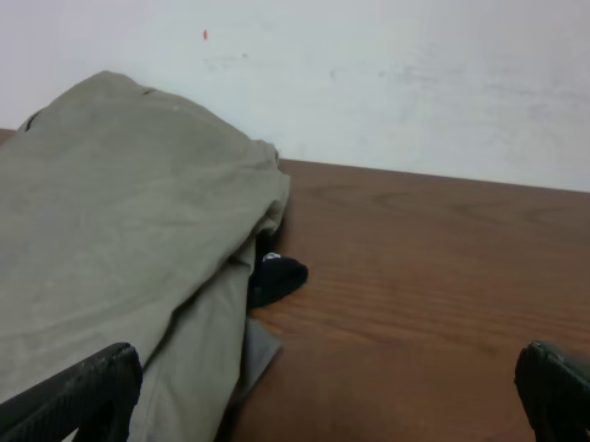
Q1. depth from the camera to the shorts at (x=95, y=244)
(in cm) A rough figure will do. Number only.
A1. 28

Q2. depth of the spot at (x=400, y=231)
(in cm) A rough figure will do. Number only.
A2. 46

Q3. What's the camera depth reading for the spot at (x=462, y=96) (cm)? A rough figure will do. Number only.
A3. 54

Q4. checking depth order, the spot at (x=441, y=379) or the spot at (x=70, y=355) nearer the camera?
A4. spot at (x=70, y=355)

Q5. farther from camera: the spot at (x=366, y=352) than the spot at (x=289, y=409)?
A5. Yep

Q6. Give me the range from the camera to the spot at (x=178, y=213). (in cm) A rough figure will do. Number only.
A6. 30

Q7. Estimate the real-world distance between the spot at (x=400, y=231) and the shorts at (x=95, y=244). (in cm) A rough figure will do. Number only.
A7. 31

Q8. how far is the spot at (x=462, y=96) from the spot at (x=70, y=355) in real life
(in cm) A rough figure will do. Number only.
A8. 53

